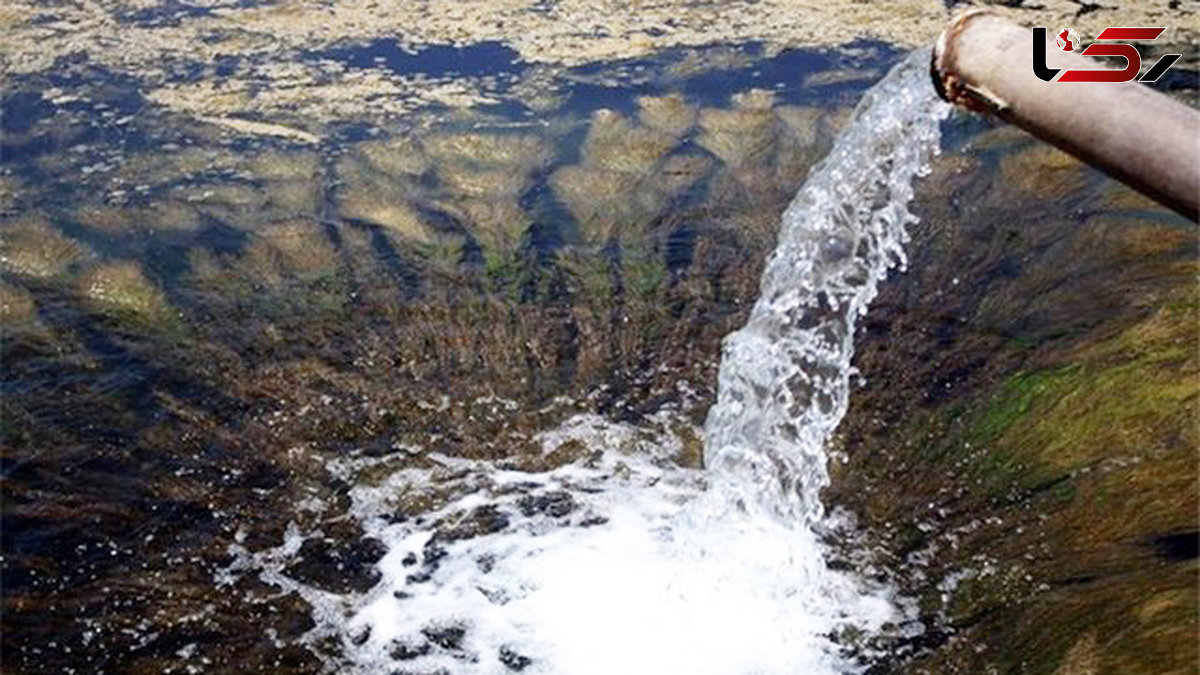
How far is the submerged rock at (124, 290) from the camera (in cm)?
415.2
